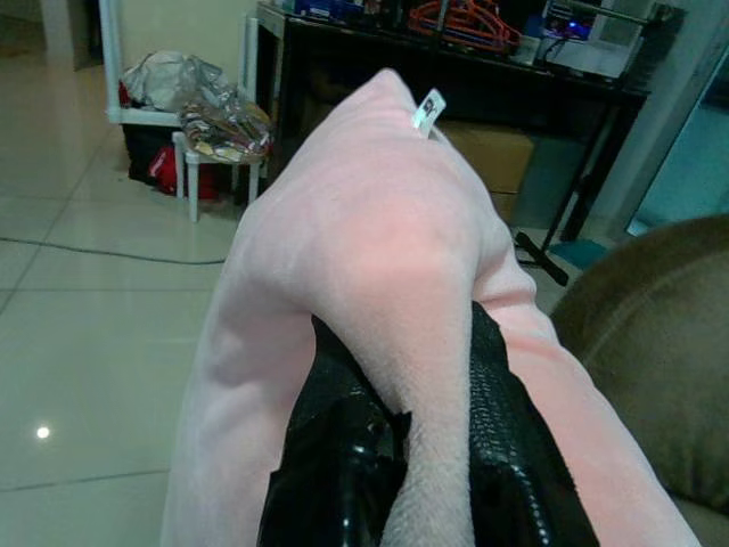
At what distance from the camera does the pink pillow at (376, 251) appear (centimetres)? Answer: 7.0
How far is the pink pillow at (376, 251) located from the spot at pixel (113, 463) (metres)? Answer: 0.943
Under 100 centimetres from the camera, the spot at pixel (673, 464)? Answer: yes
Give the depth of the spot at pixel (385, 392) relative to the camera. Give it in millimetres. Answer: 62
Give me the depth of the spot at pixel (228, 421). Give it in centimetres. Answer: 12.7
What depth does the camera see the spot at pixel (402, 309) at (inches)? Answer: 2.5
